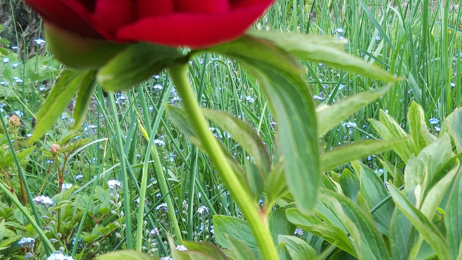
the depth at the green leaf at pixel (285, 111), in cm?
34.9

